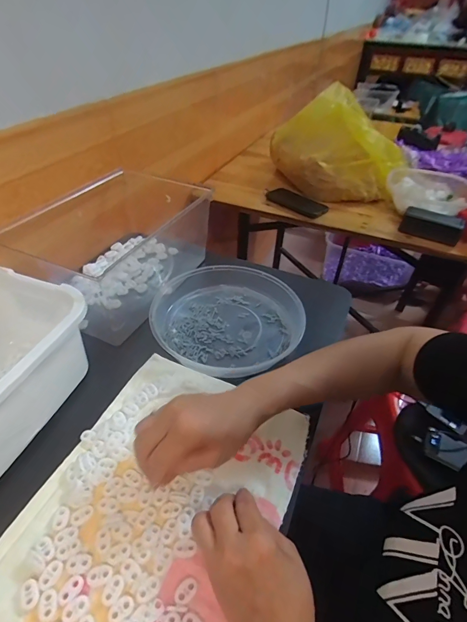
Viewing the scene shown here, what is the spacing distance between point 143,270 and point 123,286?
59mm

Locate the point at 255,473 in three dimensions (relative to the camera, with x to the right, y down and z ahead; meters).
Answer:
(0.024, 0.183, 0.385)

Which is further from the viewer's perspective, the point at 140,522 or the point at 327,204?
the point at 327,204

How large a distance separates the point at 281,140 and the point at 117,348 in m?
0.815

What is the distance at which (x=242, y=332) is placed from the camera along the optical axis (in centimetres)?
54.9

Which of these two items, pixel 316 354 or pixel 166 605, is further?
pixel 316 354

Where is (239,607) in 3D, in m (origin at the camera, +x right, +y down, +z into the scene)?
(0.005, 0.229, 0.265)

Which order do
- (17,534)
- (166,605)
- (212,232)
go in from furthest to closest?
(212,232)
(17,534)
(166,605)

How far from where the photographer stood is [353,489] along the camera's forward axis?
3.760ft

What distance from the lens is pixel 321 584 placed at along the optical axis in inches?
17.07

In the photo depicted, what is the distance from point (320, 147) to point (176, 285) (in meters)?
0.650

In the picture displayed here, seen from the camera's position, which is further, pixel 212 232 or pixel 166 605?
pixel 212 232

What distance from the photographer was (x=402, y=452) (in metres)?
0.717

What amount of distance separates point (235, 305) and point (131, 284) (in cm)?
19.5

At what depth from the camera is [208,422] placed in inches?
12.57

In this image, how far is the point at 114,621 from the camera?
11.31 inches

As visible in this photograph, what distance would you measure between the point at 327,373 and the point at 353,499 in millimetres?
272

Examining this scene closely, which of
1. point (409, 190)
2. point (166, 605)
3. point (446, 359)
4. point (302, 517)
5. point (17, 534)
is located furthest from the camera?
point (409, 190)

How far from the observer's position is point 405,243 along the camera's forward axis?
2.750 feet

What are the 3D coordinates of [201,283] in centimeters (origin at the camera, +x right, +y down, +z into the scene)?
(-5.8, -5.1, 62.6)

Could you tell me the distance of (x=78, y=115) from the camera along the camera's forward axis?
0.575 meters

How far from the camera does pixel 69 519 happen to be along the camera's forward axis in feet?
1.123

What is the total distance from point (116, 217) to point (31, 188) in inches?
8.49
